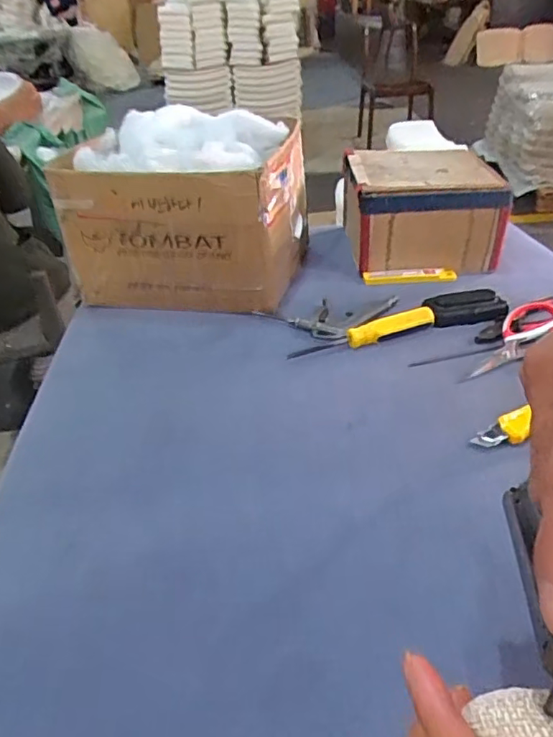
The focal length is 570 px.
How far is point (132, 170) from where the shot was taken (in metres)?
0.707

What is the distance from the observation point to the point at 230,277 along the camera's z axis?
2.479 feet

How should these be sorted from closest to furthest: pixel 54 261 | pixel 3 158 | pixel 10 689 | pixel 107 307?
pixel 10 689 < pixel 107 307 < pixel 3 158 < pixel 54 261

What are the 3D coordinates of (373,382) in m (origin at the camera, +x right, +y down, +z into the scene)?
(0.110, 0.016, 0.648)

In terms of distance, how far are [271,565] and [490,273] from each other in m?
0.587

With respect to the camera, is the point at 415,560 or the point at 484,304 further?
the point at 484,304

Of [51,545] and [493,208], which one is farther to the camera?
[493,208]

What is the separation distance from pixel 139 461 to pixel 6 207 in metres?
1.190

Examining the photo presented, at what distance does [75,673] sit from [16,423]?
186.1cm

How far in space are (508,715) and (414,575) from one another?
255 mm

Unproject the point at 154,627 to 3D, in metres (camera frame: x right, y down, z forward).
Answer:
(-0.094, 0.198, 0.436)

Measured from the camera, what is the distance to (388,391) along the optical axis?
636mm

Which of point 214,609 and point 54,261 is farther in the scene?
point 54,261

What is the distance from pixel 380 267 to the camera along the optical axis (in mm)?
862

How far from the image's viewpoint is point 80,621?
0.442 metres

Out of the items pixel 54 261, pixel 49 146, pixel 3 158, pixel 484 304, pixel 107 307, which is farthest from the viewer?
pixel 49 146

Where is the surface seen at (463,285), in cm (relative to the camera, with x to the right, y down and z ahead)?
(27.2, -12.1, 83.1)

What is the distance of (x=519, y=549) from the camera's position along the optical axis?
342 mm

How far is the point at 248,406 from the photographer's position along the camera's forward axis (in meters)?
0.631

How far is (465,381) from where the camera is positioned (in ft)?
2.105

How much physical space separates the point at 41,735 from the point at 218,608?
0.140 meters

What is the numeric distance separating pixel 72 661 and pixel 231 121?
0.690 meters

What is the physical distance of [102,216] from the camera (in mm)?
742
